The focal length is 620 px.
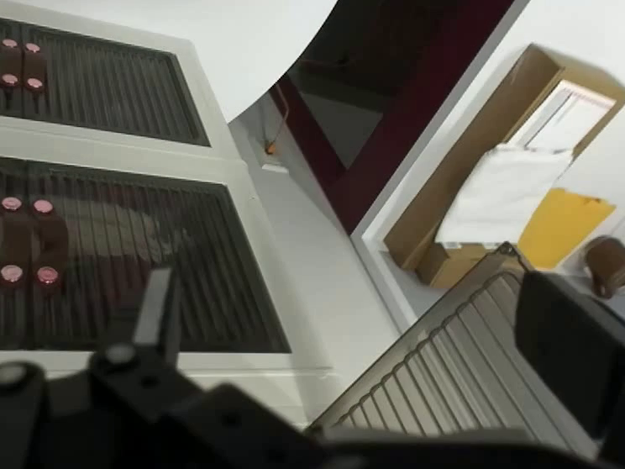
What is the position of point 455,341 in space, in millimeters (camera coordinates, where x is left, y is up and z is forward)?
(-80, -61, 366)

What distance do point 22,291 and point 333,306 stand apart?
2.477 feet

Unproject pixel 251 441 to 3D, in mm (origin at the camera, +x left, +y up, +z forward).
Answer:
(9, -29, 87)

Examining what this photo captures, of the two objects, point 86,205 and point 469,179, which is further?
point 469,179

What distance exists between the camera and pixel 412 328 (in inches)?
15.20

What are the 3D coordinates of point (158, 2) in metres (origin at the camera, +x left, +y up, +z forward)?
(0.197, 0.297, 0.769)

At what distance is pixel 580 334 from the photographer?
142 millimetres

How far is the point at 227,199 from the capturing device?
606mm

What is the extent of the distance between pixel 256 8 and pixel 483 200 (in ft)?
2.130

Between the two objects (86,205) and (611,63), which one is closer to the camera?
(86,205)

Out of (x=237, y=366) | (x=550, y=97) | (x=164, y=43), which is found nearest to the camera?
(x=237, y=366)

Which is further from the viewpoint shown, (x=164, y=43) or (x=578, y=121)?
(x=578, y=121)

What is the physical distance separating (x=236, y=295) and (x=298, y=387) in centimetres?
9.5

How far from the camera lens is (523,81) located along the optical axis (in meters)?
1.179

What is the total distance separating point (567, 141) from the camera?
1.251 meters

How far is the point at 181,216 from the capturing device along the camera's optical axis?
1.844ft

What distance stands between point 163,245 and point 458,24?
36.06 inches

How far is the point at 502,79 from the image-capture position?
121.2cm

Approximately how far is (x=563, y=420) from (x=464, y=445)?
24.0 centimetres

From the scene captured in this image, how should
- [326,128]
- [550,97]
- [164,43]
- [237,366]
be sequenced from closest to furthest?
[237,366] < [164,43] < [550,97] < [326,128]

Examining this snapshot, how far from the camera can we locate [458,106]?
1.214 meters

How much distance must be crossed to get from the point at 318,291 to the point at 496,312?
806 millimetres

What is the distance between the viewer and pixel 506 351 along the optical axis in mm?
342
